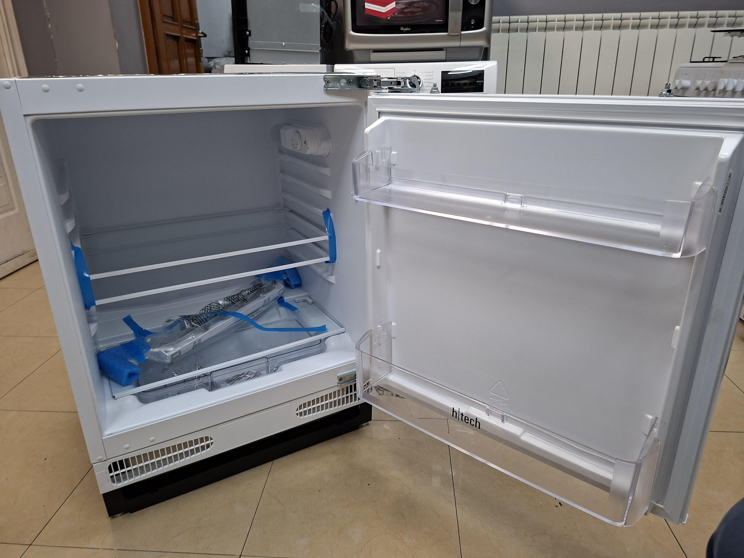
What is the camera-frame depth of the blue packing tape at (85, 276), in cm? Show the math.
Edges: (71, 242), (88, 310)
True size across the line of sight ≈ 12.4 cm
Size in pixels = √((88 - 71)² + (310 - 242)²) = 70 px
Focal length ≈ 490 px
Depth = focal length × true size / size in pixels = 490 × 12.4 / 70 = 86.8 cm
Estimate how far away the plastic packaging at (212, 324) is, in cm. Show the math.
Edges: (146, 357), (282, 283)
True size across the line of sight ≈ 37.9 cm
Size in pixels = √((282 - 146)² + (357 - 283)²) = 155 px
Depth = focal length × true size / size in pixels = 490 × 37.9 / 155 = 119.8 cm
